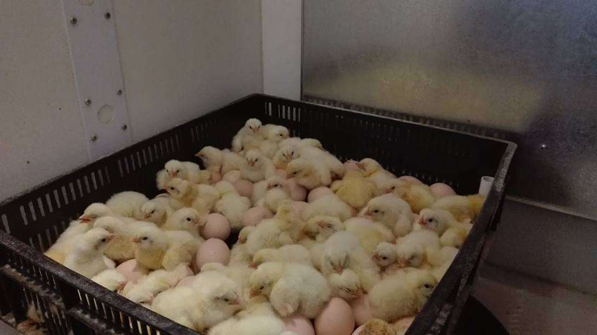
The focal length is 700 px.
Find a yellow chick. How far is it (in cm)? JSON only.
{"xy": [354, 189], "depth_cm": 99.0}
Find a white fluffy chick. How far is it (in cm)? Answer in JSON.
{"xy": [291, 288], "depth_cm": 78.1}
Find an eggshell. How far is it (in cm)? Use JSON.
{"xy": [212, 253], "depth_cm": 89.2}
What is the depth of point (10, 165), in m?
0.852
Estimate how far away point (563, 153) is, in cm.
97.7
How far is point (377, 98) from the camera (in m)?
1.113
